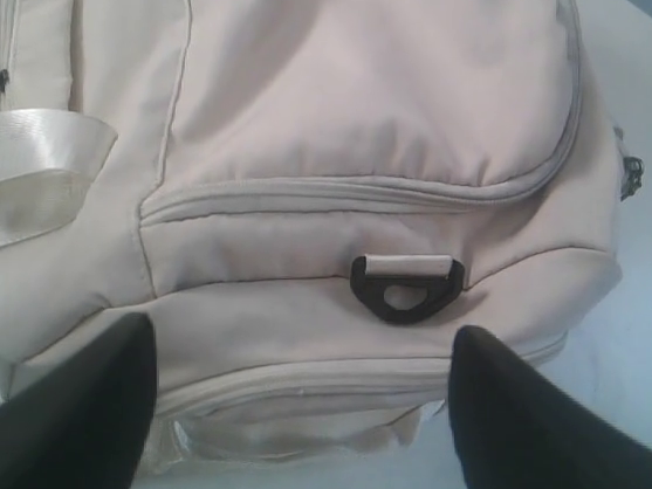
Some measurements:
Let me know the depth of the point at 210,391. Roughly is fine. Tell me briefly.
The z-distance from the camera to the point at 210,391 is 24 cm.
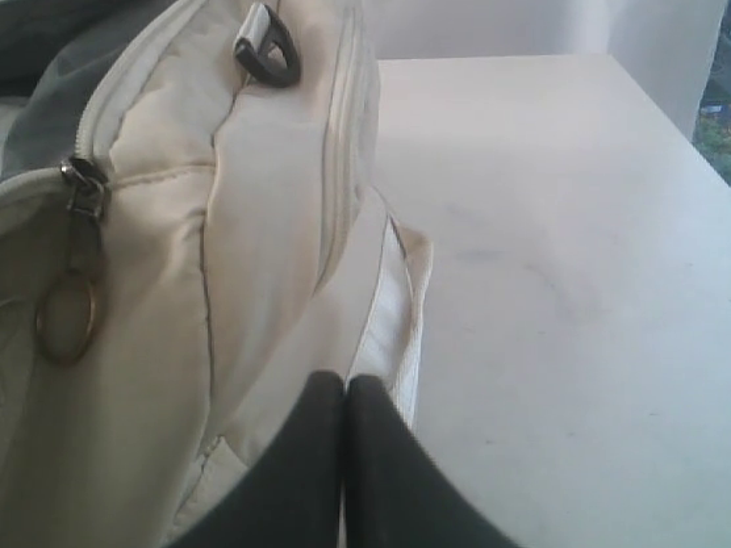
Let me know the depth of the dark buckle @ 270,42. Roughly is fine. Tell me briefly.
The z-distance from the camera to the dark buckle @ 270,42 is 27 cm.
